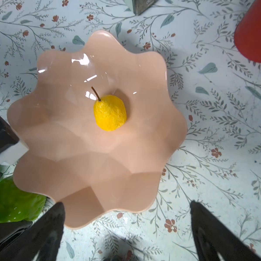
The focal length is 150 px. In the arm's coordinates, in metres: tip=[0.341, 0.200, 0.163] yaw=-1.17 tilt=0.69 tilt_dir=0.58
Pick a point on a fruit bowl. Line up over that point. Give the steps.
Fruit bowl: at (67, 144)
Going straight down, the gripper lands at: (138, 185)
Error right in the picture: about -0.123 m
Error up in the picture: about 0.056 m
Picture right, in the arm's axes = (cos(yaw), sin(yaw)) = (cos(-1.17), sin(-1.17)) = (0.390, -0.921)
Picture up, in the arm's axes = (-sin(yaw), cos(yaw)) = (0.921, 0.390)
Move = error right * picture right + error up * picture up = -0.123 * (0.390, -0.921) + 0.056 * (0.921, 0.390) = (0.004, 0.135) m
New position = tip + move = (0.341, 0.200) + (0.004, 0.135) = (0.345, 0.335) m
Distance to move = sqrt(0.004^2 + 0.135^2) = 0.135 m
Lined up before the move (within 0.02 m)? 0.135 >= 0.02, so no
